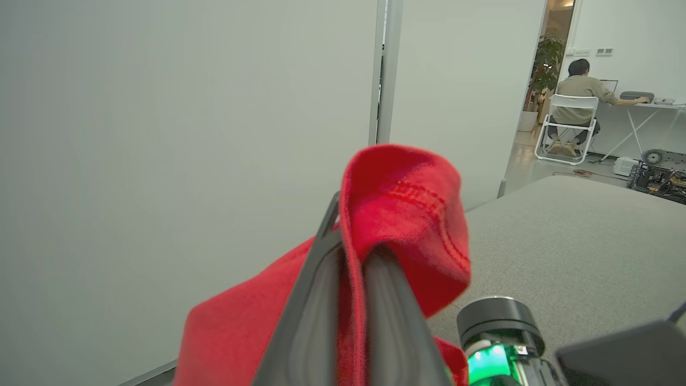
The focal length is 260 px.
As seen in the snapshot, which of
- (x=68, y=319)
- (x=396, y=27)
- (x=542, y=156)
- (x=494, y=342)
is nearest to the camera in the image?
(x=494, y=342)

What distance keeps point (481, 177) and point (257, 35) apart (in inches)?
44.07

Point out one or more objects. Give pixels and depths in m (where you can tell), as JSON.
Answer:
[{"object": "person", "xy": [581, 90], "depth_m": 2.530}, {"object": "cloth", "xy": [407, 215]}]

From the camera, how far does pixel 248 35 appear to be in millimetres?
459

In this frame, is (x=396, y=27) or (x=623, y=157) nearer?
(x=396, y=27)

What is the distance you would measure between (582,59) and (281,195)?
3699 mm

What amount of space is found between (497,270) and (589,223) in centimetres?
36.3

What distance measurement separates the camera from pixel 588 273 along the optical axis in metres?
0.436

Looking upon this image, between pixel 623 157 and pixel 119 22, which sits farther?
pixel 623 157

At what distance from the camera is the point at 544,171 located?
2704 mm

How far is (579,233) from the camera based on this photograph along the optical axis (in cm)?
56.8

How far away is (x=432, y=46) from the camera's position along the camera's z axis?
2.501 feet

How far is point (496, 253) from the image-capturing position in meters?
0.496

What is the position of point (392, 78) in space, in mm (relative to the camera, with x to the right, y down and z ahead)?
(134, -288, 710)

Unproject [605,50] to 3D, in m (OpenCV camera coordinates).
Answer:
(2.899, -1.480, 2.733)

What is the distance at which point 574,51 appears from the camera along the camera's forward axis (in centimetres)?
295.5

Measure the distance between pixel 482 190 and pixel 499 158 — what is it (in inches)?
7.08

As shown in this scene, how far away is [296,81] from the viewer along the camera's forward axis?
548 millimetres
